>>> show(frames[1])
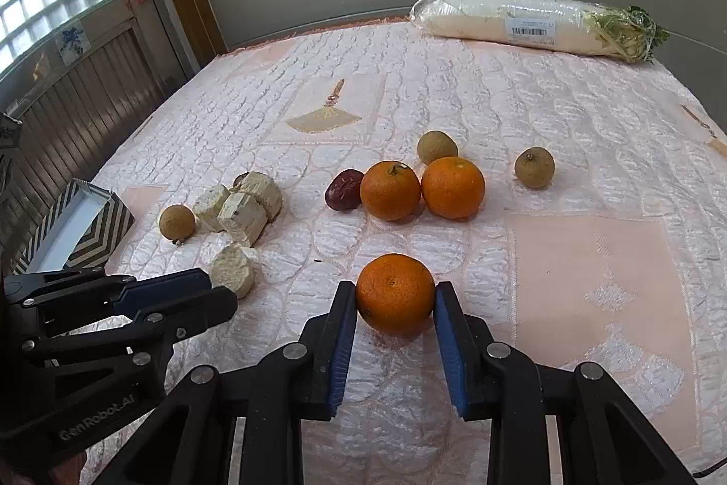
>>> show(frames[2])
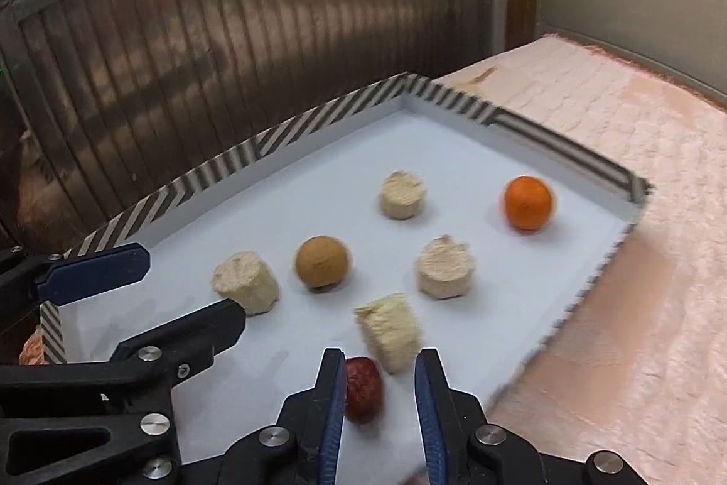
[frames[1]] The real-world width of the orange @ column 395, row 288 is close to 3.0 cm.
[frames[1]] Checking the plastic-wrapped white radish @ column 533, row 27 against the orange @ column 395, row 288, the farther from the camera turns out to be the plastic-wrapped white radish.
